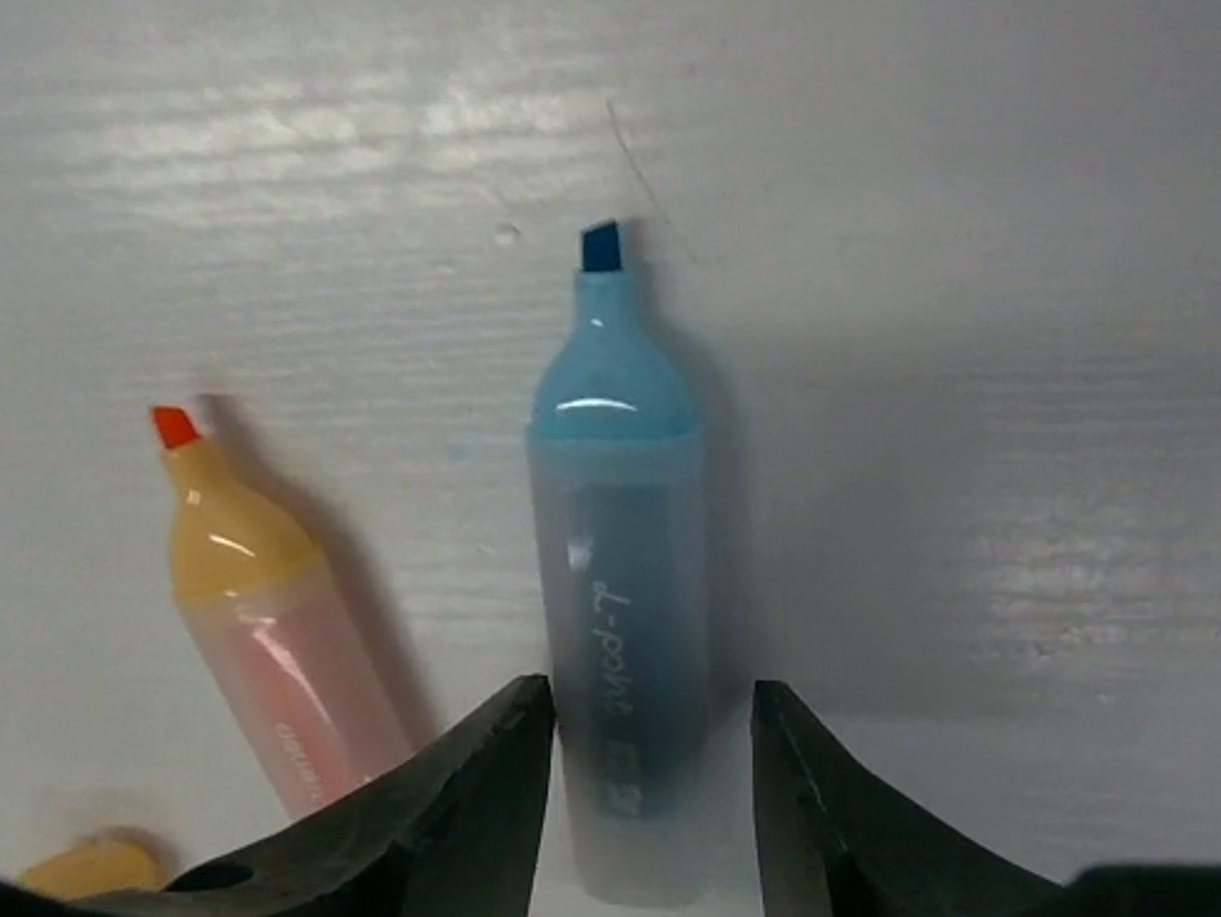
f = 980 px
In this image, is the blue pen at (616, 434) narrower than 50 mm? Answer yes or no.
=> yes
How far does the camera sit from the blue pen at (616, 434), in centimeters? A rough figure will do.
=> Around 13 cm.
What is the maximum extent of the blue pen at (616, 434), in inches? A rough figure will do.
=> About 3 in, I think.
